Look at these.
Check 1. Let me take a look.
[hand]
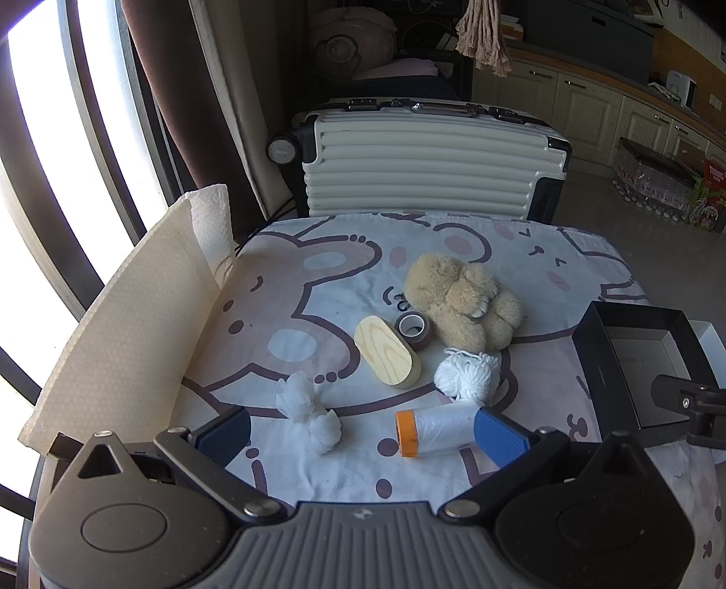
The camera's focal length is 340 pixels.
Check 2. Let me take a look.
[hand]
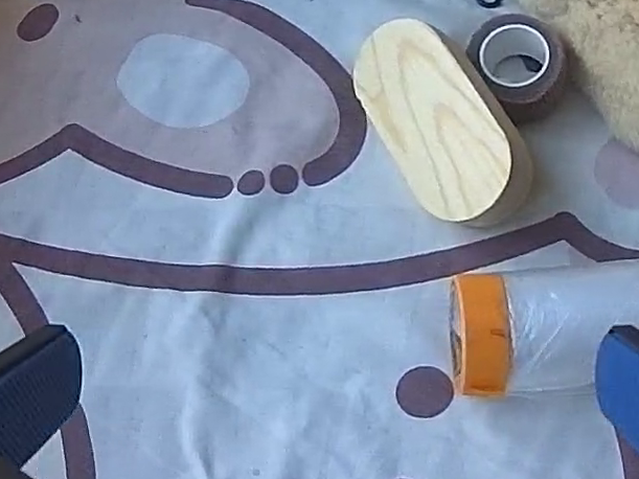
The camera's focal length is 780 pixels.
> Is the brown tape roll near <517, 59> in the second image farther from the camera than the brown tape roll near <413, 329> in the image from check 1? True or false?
False.
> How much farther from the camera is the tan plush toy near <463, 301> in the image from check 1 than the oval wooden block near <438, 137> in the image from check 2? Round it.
6 cm.
